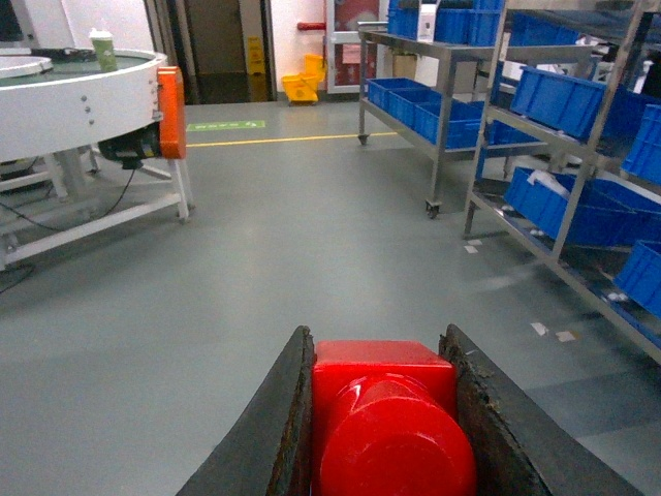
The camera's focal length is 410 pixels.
The camera depth at point column 69, row 172 is 2.22 meters.
Given point column 170, row 92 and point column 198, row 477, the farther one from the lens is point column 170, row 92.
A string stretched from point column 539, row 339 to point column 170, row 92 would measure 1.96 meters.
The distance between the lens and point column 350, row 457 is 0.07 meters.
The camera sees point column 542, row 205 at a depth of 1.75 meters.
Point column 623, row 117 has a depth from the camera of 1.42 meters.
Point column 539, row 339 is at a depth of 1.57 meters.
Point column 623, row 117 and point column 198, row 477 are 1.77 meters apart.
